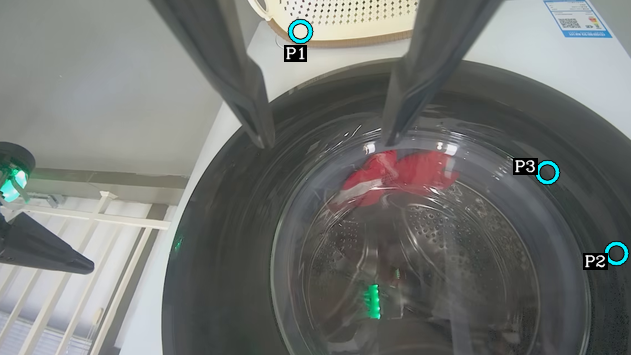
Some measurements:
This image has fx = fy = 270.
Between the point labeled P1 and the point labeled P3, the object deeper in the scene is the point labeled P1.
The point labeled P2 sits 0.22 meters from the camera.
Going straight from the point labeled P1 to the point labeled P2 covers 0.49 meters.
